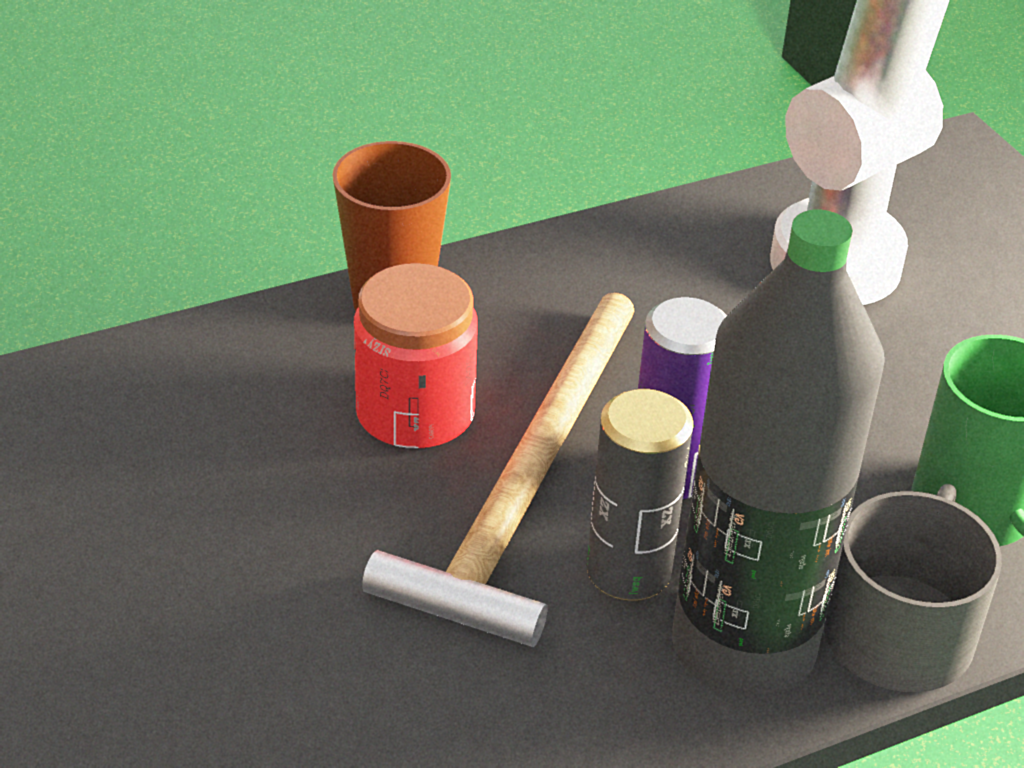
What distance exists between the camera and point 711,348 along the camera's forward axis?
3.647 ft

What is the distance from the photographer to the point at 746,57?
9.516 ft

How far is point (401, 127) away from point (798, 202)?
1.400m

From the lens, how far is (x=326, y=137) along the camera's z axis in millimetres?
2690

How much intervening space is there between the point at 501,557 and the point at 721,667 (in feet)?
0.540

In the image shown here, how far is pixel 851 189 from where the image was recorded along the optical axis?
1306 millimetres

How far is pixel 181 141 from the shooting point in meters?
2.668

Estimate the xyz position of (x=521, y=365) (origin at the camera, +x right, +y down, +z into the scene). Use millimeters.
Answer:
(7, -13, 1293)

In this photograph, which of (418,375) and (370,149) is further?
(370,149)

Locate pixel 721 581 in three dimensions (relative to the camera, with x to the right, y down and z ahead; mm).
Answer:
(117, 110, 1026)

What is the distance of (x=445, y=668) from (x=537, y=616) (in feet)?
0.205

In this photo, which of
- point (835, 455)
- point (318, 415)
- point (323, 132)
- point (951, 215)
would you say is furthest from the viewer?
point (323, 132)

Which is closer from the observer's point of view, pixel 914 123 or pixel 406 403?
pixel 406 403

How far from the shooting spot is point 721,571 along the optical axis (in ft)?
3.351

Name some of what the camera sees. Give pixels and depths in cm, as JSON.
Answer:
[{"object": "can", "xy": [638, 493], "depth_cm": 106.6}, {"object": "bottle", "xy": [777, 468], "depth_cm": 95.6}]

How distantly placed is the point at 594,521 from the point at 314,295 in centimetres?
33.8

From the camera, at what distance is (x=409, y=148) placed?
4.238ft

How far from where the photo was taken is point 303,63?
2837 mm
